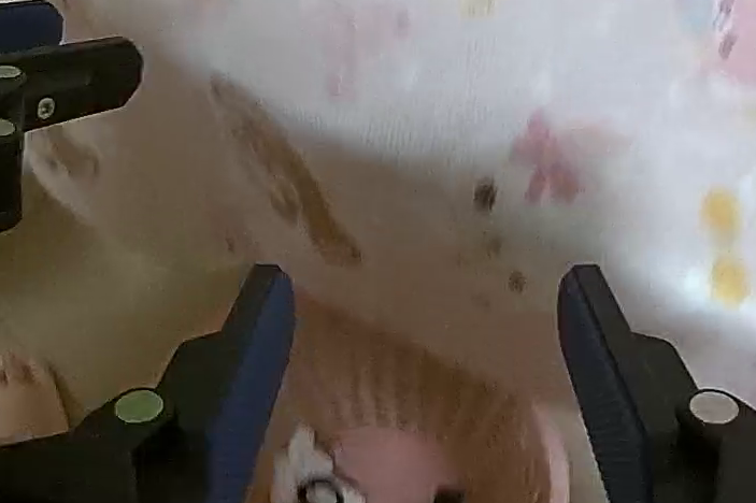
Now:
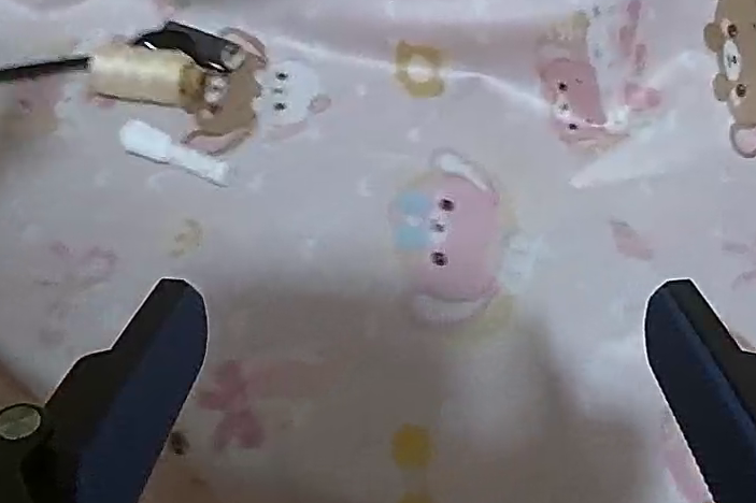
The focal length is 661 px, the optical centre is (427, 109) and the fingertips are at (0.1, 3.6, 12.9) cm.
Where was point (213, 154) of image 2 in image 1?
out of view
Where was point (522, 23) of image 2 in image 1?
out of view
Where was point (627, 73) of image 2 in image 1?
out of view
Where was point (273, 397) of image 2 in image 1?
[583, 154]
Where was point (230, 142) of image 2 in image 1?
out of view
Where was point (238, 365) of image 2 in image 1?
[546, 124]
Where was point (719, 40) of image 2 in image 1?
out of view
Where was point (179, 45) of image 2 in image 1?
out of view
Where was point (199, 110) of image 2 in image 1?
out of view
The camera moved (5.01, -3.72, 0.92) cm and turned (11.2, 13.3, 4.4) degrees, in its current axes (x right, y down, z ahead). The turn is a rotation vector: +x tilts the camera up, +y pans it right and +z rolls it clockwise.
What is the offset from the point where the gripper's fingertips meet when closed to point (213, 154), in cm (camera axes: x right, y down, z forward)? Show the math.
In image 1: out of view, so can't triangulate
Depth by eye ~ 26.5 cm
Right of the camera ~ -8.9 cm
Down from the camera ~ 1.9 cm
Offset = (right, down, depth) - fingertips = (-8.9, 1.9, 26.5) - (0.1, 3.6, 12.9) = (-9.0, -1.7, 13.6) cm
Would the fingertips close on that exact spot? no
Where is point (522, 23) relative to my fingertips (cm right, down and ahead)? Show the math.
In image 1: out of view, so can't triangulate
Depth by eye ~ 29.5 cm
Right of the camera = (x - centre x) * depth / focal length = (522 - 427) * 29.5 / 661 = 4.2 cm
Down from the camera = (y - centre y) * depth / focal length = (23 - 109) * 29.5 / 661 = -3.8 cm
Offset = (right, down, depth) - fingertips = (4.2, -3.8, 29.5) - (0.1, 3.6, 12.9) = (4.1, -7.4, 16.6) cm
Would the fingertips close on that exact spot? no
